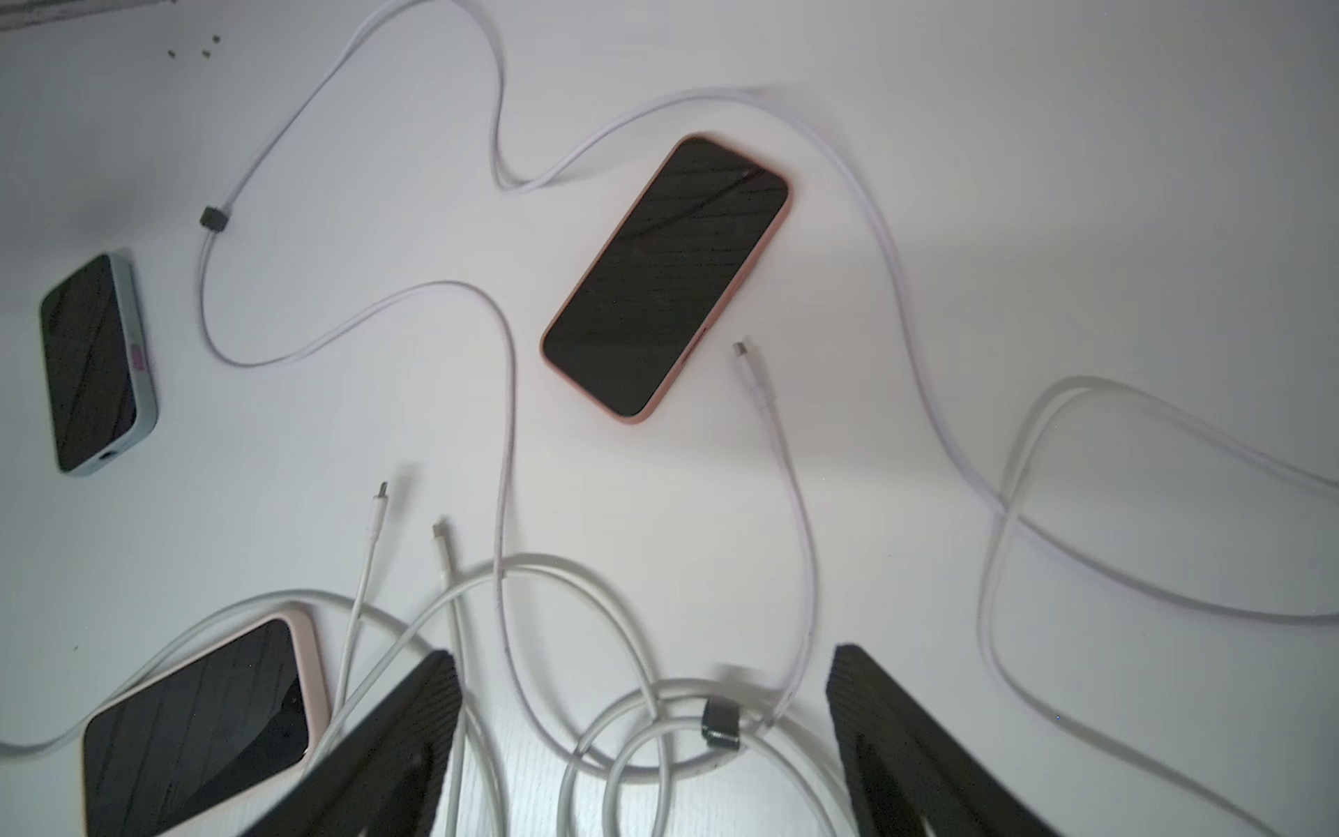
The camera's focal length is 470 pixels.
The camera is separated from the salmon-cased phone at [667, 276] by 10.2 inches.
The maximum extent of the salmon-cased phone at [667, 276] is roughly 6.1 inches.
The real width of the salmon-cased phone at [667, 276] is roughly 3.0 inches.
